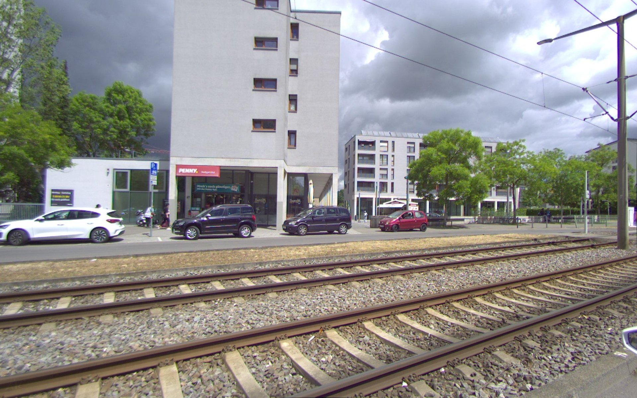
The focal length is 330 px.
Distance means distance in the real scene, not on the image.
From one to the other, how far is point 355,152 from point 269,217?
43712 millimetres

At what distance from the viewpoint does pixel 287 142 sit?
26022 millimetres

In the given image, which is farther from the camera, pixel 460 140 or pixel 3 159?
pixel 460 140

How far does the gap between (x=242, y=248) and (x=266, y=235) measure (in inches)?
236

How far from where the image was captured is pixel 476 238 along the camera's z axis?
15.2 metres

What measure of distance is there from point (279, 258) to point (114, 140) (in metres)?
50.5

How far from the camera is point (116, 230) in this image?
564 inches

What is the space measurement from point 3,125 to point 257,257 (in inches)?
461

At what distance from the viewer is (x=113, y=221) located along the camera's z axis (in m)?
14.3

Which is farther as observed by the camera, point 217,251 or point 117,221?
point 117,221

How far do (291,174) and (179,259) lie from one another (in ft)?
62.3

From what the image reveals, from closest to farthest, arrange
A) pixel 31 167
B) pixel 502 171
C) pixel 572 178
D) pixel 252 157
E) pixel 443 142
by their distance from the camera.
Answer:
pixel 31 167 → pixel 252 157 → pixel 443 142 → pixel 502 171 → pixel 572 178

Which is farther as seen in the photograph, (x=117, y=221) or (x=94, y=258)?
(x=117, y=221)

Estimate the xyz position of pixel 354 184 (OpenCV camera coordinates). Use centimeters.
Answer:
(705, -345, 6774)

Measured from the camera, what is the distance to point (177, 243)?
12913 millimetres

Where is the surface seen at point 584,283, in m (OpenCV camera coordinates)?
(5.89, 1.77, 7.30)

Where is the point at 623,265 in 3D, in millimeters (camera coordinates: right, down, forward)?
(9082, 1839, 9808)

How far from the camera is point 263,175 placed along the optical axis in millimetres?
27367

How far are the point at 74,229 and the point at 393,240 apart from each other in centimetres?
1331

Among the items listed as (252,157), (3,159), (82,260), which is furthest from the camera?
(252,157)

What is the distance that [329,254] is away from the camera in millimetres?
9813

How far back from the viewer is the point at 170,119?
2241cm

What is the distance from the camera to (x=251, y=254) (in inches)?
385
